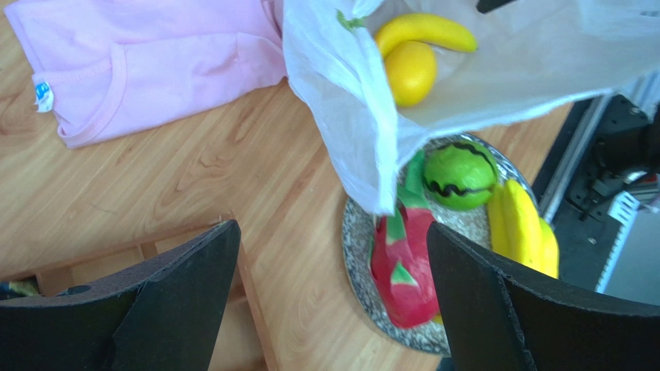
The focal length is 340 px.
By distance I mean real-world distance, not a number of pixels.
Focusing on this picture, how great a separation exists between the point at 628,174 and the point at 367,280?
1.356 feet

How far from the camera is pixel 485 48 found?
465 mm

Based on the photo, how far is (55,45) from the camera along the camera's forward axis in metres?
0.347

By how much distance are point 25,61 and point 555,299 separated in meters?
0.501

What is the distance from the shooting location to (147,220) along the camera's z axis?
0.363 meters

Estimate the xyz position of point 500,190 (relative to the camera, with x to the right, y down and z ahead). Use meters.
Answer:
(0.203, 0.003, 0.408)

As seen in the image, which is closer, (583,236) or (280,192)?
(280,192)

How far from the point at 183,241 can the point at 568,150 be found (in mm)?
539

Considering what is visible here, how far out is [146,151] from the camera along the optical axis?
37.1 centimetres

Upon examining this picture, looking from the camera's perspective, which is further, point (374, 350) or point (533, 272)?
point (374, 350)

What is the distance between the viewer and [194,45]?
1.180ft

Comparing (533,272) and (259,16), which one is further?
(259,16)

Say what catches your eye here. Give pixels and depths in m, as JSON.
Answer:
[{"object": "bag", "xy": [341, 100], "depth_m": 0.228}]

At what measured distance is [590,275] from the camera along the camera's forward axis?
0.465 metres

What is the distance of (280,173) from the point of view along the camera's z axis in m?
0.399

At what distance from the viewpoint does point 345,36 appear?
0.222m

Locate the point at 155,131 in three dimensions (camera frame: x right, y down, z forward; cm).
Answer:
(-20.2, -6.4, 37.5)

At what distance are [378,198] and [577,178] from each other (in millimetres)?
413
